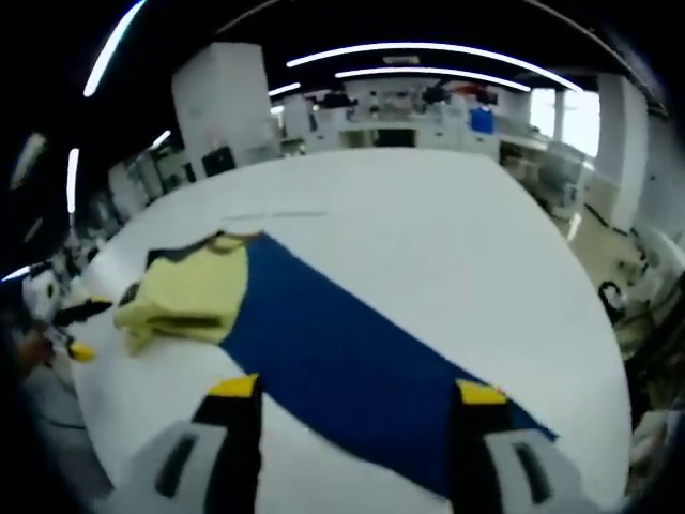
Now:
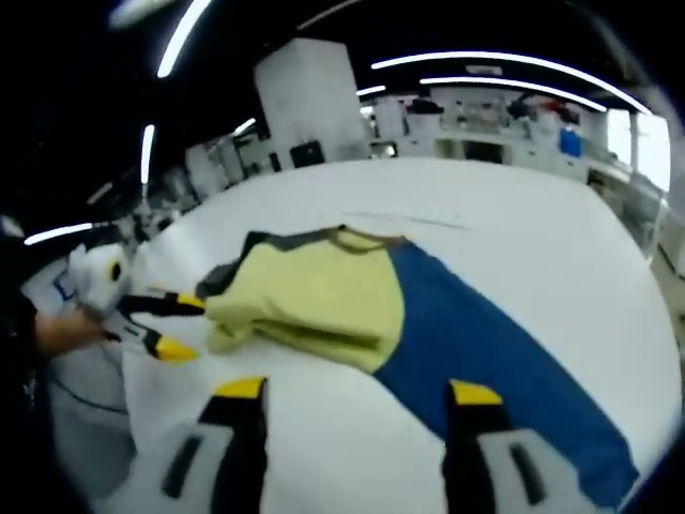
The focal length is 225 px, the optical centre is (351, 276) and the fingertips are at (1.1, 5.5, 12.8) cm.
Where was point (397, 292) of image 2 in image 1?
[244, 279]
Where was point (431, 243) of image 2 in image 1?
[286, 233]
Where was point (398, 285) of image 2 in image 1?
[247, 273]
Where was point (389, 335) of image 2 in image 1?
[230, 314]
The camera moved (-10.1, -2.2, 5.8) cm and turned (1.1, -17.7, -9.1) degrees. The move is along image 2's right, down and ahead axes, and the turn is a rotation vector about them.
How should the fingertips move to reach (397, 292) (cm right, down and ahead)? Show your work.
Match in image 1: (244, 279)
Lens distortion: too large to triangulate
Estimated depth ≈ 24.4 cm
Right of the camera = (x − centre x) × depth ÷ focal length = (397 − 351) × 24.4 ÷ 225 = 5.0 cm
Down from the camera = (y − centre y) × depth ÷ focal length = (292 − 276) × 24.4 ÷ 225 = 1.7 cm
From the fingertips = (right, down, depth) − fingertips = (5.0, 1.7, 24.4) − (1.1, 5.5, 12.8) = (3.9, -3.8, 11.6) cm
Between the fingers? no
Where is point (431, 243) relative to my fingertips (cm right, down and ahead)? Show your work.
Match in image 1: (286, 233)
Lens distortion: too large to triangulate
Estimated depth ≈ 31.9 cm
Right of the camera ≈ 12.1 cm
Down from the camera ≈ -4.9 cm
From the fingertips = (right, down, depth) − fingertips = (12.1, -4.9, 31.9) − (1.1, 5.5, 12.8) = (11.0, -10.4, 19.1) cm
Between the fingers? no
